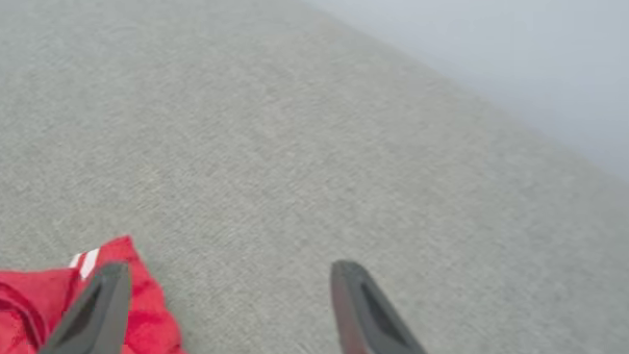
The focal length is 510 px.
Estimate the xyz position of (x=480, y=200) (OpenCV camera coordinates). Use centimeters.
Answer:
(9.2, 1.4, 30.7)

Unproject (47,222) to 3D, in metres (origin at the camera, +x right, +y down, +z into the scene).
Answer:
(-0.139, 0.022, 0.246)

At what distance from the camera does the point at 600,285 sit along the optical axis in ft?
0.904

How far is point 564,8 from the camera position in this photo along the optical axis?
50.9 cm

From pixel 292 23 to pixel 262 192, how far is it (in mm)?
208

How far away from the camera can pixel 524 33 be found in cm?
53.9

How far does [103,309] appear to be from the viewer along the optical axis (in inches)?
3.34

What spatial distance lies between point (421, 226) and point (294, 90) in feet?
0.445

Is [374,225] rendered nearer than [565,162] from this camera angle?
Yes

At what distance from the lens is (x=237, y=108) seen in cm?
33.4

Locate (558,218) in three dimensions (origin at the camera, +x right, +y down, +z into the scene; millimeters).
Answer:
(135, 24, 309)

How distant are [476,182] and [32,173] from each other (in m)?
0.257

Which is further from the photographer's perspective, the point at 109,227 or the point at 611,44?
the point at 611,44

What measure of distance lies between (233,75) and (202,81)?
0.024 m

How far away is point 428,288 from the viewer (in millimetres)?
253

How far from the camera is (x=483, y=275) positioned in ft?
0.873

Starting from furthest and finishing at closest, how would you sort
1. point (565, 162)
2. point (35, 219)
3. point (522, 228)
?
1. point (565, 162)
2. point (522, 228)
3. point (35, 219)

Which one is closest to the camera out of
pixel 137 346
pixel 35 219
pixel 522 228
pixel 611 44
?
pixel 137 346

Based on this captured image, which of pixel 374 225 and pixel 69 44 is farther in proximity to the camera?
pixel 69 44

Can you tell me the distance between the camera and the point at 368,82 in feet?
1.260

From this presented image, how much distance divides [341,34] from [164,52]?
0.486 feet

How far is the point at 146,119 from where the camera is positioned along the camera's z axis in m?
0.313

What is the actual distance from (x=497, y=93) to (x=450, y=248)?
347mm
